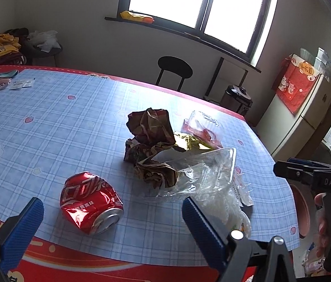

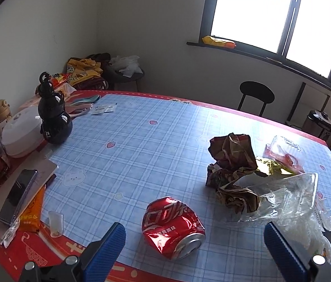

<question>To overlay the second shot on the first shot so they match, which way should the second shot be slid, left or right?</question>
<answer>Left.</answer>
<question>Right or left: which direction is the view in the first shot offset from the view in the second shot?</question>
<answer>Right.</answer>
